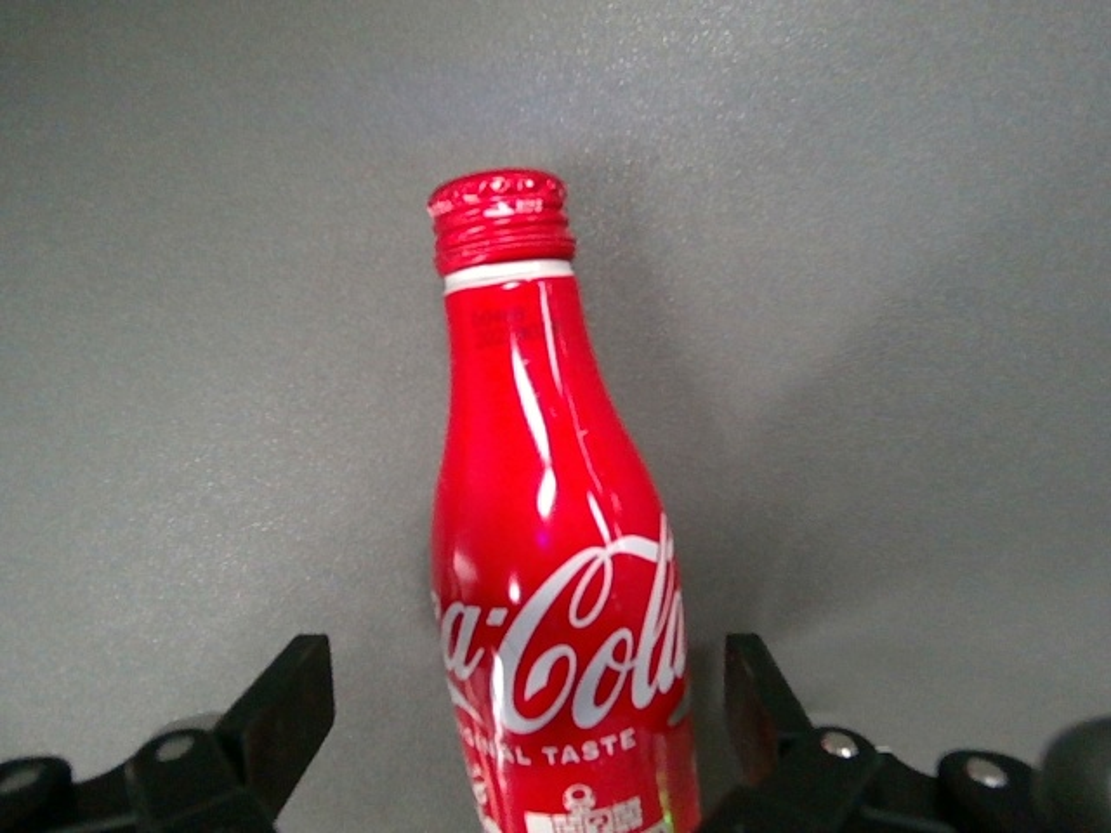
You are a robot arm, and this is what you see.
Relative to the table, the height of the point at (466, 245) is 34 mm.
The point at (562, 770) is 45 mm above the table.
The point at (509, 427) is 38 mm above the table.
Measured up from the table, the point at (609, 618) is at 43 mm.
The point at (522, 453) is 40 mm above the table.
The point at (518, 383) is 37 mm above the table.
